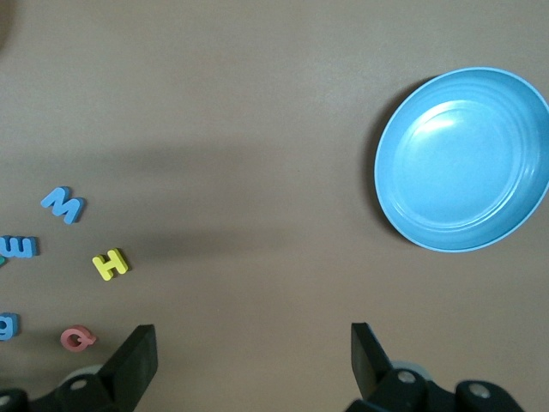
Input: What's the distance to the blue plate at (467, 158) from the camera position? [cm] A rough figure will do. Just the number.
Output: 37
Input: What depth does the camera see point (362, 77) at? [cm] A rough figure will do. Just the number.
Output: 35
Input: What depth does the camera see point (471, 123) at? [cm] A rough figure will do. Just the number.
Output: 36
Input: How far would I have to move to get from the blue plate at (467, 158) to point (527, 86) in a straight line? [cm] A rough figure will do. Just the number.
Output: 9
